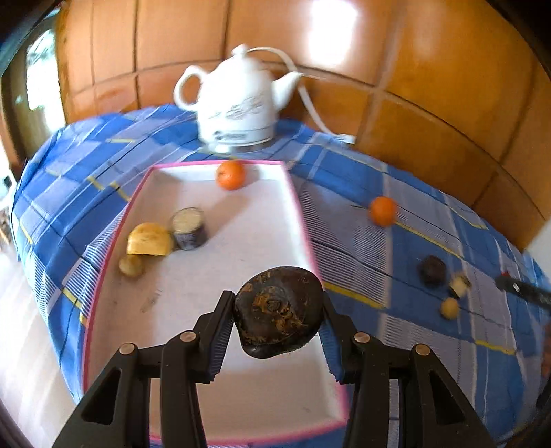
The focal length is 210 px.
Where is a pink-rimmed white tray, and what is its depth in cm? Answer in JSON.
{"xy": [241, 241], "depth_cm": 21.4}
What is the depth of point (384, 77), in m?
0.301
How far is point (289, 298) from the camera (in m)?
0.098
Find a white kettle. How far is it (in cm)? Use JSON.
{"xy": [237, 107], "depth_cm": 28.3}
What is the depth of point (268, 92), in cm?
28.7
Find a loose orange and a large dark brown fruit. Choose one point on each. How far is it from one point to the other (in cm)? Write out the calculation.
Loose orange: at (383, 211), depth ≈ 25.0 cm
Large dark brown fruit: at (279, 309), depth ≈ 9.5 cm
Offset across the image ≈ 15.8 cm
Depth offset = 25.0 - 9.5 = 15.5 cm
Total distance = sqrt(offset across the image^2 + depth offset^2) = sqrt(15.8^2 + 15.5^2) = 22.1 cm
